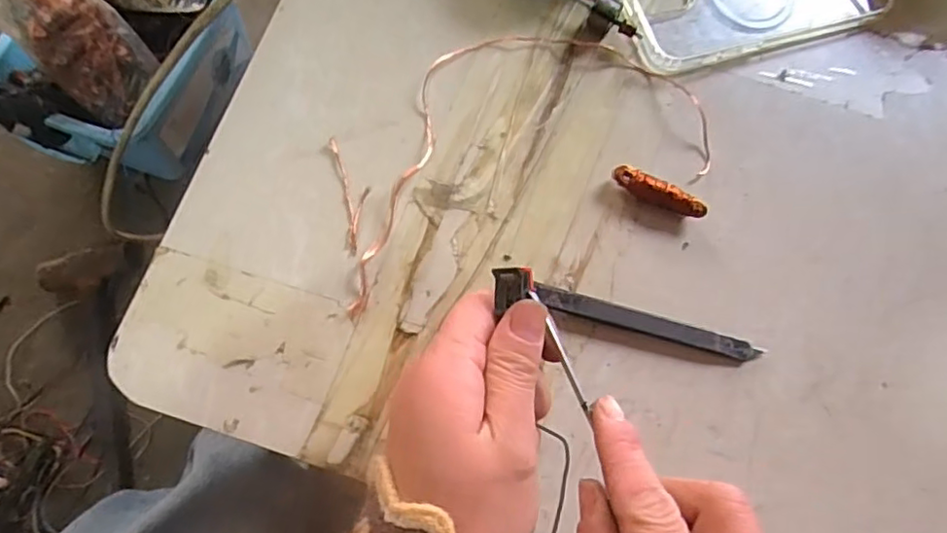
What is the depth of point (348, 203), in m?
0.33
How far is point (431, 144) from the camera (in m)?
0.34
